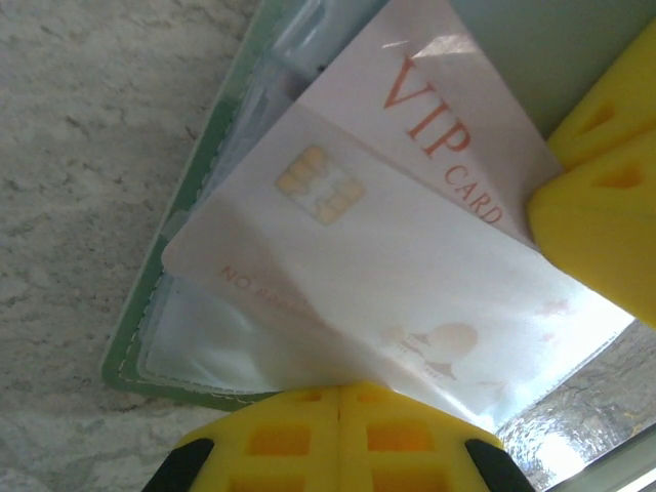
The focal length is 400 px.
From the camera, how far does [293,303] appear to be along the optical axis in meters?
0.070

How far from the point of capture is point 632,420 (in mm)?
148

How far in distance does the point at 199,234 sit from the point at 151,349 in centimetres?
2.7

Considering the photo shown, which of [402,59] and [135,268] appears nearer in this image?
[402,59]

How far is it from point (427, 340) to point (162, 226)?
55 mm

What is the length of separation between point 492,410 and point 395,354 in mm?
35

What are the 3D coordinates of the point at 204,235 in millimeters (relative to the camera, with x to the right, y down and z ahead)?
(-19, -2, 61)

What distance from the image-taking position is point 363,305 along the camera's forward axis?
0.072 m

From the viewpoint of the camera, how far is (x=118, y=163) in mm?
68

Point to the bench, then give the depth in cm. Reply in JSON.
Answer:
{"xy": [82, 154], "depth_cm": 6.6}

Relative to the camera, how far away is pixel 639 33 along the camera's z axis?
71 millimetres

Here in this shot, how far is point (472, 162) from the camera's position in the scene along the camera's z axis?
60 mm

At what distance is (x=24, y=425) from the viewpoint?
75 mm

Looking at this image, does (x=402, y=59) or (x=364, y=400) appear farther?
(x=364, y=400)

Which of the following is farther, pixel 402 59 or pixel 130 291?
pixel 130 291

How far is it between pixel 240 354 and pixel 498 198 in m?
0.052

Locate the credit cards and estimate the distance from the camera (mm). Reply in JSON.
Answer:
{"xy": [390, 277], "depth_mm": 69}

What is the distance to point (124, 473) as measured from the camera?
0.085 m

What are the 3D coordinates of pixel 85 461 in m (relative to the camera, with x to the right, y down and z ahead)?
(-0.051, 0.044, 0.081)

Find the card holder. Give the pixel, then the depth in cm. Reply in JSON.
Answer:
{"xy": [138, 338], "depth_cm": 7.7}
